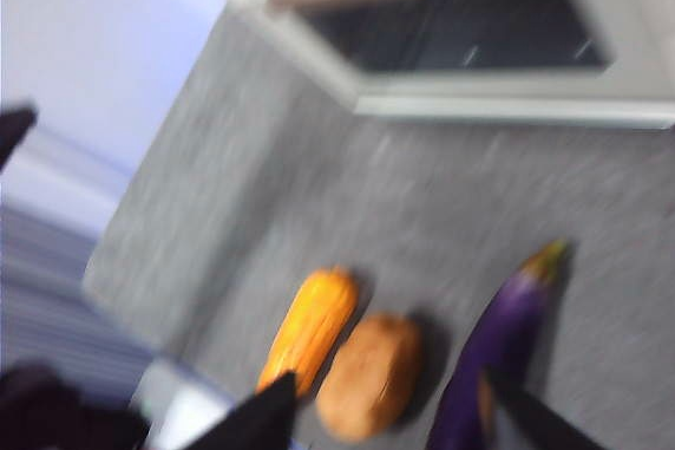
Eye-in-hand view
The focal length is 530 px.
1. In the wrist cam view, is the potato up or down from where the gripper points, and by how much? In cm, please.
13.3 centimetres down.
2. How far do the fingertips need to slide left or right to match up with the potato? In cm, please.
1.3 centimetres left.
3. Would the hand remain short of the potato following a 45 centimetres forward move along its axis?
No.
